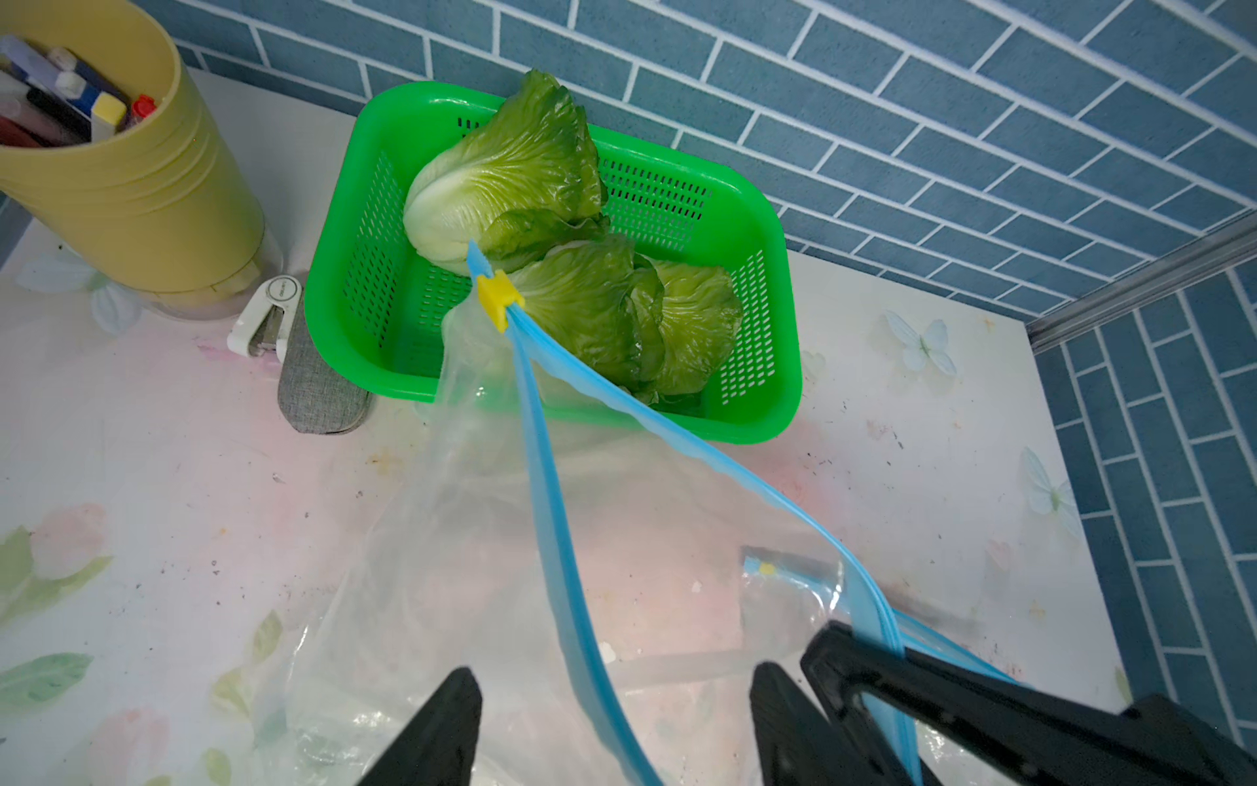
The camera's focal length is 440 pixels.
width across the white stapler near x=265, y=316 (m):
0.039
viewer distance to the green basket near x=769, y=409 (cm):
36.5
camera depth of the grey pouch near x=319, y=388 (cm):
32.8
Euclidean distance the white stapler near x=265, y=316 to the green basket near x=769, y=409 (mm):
408
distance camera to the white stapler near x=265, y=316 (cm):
34.4
